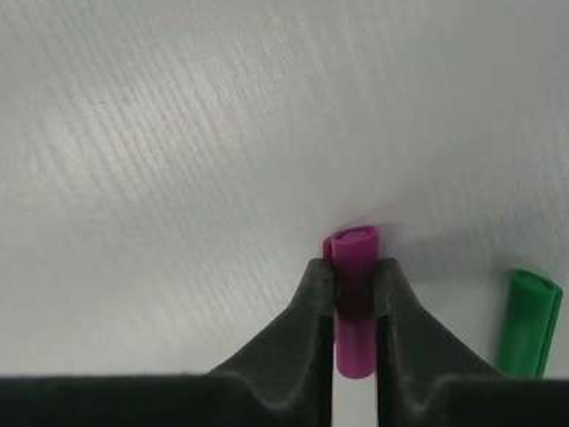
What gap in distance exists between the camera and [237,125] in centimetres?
14.2

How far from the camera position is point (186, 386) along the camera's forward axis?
0.036 m

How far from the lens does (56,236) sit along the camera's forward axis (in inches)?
6.41

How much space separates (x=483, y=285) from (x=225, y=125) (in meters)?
0.077

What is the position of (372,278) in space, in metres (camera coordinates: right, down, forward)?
(0.022, 0.016, 0.141)

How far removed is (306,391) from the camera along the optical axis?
69 millimetres

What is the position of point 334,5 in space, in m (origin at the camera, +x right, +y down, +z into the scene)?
(0.011, -0.046, 0.127)

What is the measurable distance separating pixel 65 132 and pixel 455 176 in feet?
0.320

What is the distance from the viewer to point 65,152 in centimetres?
15.3

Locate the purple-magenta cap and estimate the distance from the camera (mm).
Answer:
(354,244), 138 mm

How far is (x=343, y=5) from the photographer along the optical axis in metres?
0.127

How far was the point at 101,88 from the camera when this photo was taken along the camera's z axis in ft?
0.475

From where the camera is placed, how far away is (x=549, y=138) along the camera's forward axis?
0.421 feet

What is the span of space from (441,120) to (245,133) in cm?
4.7

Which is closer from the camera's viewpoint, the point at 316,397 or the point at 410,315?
the point at 316,397

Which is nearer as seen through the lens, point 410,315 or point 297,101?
point 410,315

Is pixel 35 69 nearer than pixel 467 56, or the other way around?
pixel 467 56

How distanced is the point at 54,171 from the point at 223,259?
0.048 metres

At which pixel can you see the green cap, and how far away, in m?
(527, 323), 0.138 m
